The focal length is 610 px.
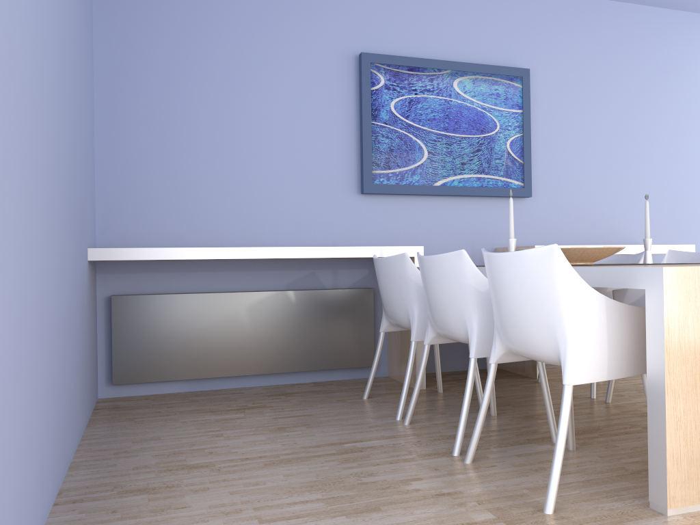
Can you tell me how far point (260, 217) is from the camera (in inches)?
147

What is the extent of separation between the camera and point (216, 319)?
3571 millimetres

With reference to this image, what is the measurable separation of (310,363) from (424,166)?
58.3 inches

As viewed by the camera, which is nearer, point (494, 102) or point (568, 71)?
point (494, 102)

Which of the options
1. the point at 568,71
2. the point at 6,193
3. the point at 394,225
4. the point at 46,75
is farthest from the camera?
the point at 568,71

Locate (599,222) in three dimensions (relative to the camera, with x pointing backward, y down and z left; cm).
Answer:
(-452, -30, -186)

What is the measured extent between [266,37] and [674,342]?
117 inches

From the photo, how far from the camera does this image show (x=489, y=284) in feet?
7.10

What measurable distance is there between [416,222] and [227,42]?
165cm

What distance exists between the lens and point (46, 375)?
5.95ft

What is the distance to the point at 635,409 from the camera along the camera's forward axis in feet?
9.86

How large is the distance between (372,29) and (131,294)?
227 centimetres

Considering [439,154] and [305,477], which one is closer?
[305,477]

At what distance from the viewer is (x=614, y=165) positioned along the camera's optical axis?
4.56 m

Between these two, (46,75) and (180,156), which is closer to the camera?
(46,75)

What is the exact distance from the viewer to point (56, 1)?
6.94 feet

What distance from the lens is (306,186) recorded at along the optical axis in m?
3.83

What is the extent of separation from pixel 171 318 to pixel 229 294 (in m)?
0.35

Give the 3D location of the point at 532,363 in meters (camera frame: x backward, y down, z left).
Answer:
(-3.85, 0.64, -1.16)

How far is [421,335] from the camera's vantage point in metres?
2.93

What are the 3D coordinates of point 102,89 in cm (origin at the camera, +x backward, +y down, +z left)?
(-346, -99, 141)

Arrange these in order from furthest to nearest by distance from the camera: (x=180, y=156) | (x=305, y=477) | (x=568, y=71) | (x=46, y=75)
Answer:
(x=568, y=71) → (x=180, y=156) → (x=305, y=477) → (x=46, y=75)

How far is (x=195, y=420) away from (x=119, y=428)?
339 millimetres
